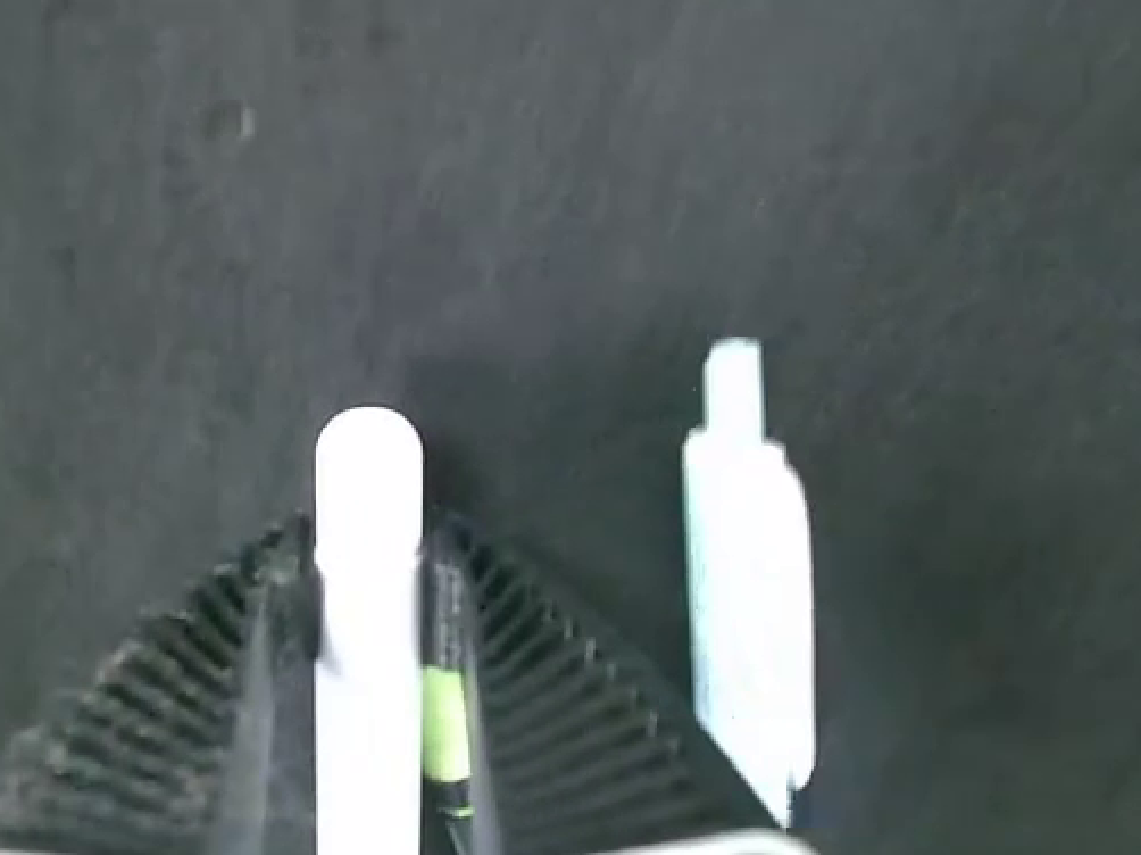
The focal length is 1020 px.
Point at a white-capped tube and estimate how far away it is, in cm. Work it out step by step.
Position in the image: (367, 451)
Opposite edges: (317, 690), (419, 690)
Apparent size = 419 − 317 = 102 px
Real size ≈ 1.3 cm
Distance = focal length × real size / apparent size = 1020 × 1.3 / 102 = 13.0 cm
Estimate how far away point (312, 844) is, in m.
0.136
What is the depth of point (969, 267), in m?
0.120
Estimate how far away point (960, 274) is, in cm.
12.0
